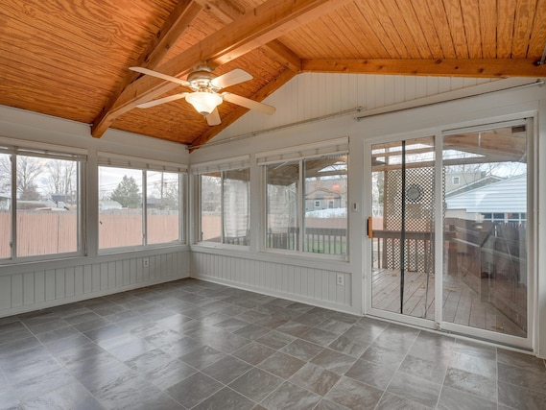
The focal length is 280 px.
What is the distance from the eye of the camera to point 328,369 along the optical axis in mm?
2386

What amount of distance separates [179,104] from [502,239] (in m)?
4.61

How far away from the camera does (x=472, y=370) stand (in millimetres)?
2332

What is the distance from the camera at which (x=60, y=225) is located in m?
4.24

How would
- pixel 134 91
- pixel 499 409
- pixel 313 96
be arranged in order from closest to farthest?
pixel 499 409, pixel 134 91, pixel 313 96

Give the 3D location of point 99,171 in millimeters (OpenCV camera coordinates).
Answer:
(-2837, -548, 4607)

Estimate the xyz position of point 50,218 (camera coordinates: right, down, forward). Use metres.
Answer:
(-3.26, 0.20, 4.14)

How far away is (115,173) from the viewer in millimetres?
4828

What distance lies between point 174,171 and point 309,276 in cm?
339

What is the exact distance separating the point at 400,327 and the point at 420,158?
6.45 ft

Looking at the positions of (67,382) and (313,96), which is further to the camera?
(313,96)

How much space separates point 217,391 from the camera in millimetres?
2118

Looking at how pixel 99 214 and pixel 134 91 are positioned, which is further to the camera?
pixel 99 214

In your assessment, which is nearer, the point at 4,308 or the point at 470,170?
the point at 470,170

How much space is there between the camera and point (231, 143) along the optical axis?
16.6 feet

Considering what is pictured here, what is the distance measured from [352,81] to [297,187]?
164cm

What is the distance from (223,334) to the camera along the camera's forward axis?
3085 mm

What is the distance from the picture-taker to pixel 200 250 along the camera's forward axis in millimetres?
5593

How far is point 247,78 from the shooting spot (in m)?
2.31

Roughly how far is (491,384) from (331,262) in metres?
2.00

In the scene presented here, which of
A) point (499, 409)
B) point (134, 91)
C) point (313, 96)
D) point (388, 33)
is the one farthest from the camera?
point (313, 96)

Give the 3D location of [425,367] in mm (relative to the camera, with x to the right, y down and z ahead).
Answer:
(1315, 1397, 2389)

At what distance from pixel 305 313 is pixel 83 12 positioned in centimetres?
413
